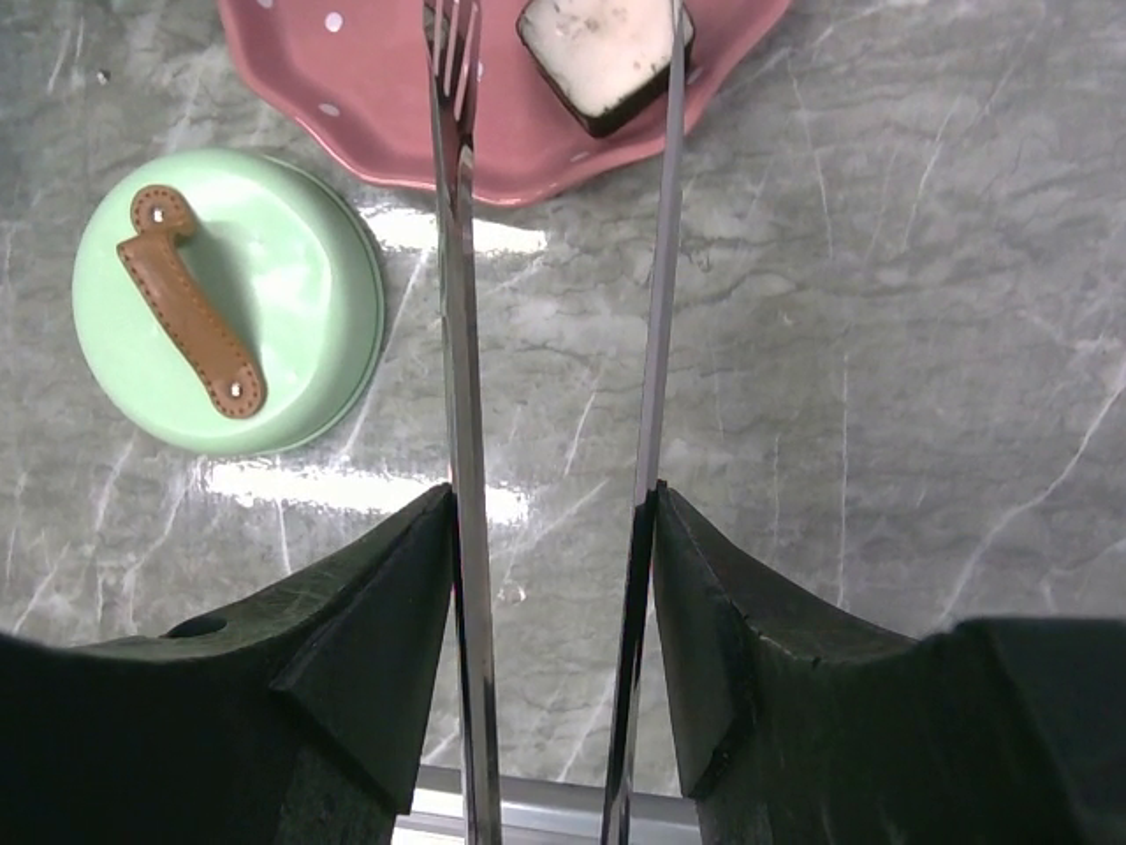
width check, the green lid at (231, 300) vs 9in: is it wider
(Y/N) N.
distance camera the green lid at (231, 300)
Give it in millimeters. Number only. 229
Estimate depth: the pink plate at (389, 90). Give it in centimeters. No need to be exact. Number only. 23
